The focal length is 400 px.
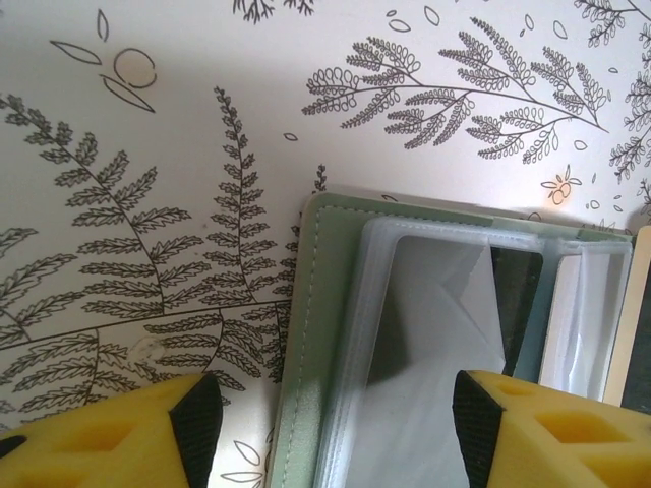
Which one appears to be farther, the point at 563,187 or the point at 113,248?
the point at 563,187

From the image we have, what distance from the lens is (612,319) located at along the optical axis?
0.478 feet

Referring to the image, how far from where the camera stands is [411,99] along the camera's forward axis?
102 millimetres

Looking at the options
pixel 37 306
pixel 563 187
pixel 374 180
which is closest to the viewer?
pixel 37 306

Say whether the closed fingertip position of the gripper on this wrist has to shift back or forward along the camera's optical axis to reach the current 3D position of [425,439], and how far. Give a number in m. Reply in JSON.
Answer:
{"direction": "forward", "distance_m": 0.022}

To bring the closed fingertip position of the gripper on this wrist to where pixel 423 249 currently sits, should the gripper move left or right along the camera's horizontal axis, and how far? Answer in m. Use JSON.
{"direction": "right", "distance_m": 0.022}

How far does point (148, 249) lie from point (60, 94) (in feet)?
0.107

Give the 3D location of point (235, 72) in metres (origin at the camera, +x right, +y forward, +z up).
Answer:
(-0.020, 0.084, 0.036)

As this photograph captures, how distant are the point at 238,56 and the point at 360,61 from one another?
2.9 cm

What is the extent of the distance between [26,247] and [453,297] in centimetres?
9.8

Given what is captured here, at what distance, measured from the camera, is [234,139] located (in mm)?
86

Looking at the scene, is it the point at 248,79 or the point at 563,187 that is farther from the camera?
the point at 563,187

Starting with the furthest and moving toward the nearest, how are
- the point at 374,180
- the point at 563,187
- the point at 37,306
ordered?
the point at 563,187
the point at 374,180
the point at 37,306

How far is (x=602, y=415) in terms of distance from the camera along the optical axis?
0.067 metres

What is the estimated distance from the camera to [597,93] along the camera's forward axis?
0.428 ft

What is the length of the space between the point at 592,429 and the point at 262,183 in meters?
0.079

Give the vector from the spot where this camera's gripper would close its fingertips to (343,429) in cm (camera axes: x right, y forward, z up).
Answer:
(0.2, 1.0, -1.4)

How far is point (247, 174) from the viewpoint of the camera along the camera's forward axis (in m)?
0.089

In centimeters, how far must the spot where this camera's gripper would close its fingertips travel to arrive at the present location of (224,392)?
2.7

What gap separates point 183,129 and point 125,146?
0.012 metres

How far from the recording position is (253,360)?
97 millimetres

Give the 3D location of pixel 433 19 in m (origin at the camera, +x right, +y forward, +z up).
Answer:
(0.027, 0.101, 0.058)

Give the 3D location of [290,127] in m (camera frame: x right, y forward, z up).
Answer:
(-0.009, 0.091, 0.027)

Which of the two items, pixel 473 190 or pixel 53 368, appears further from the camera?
pixel 473 190

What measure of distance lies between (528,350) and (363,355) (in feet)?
0.198

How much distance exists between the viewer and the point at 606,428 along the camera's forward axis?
6.4cm

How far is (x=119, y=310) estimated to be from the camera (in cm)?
8.3
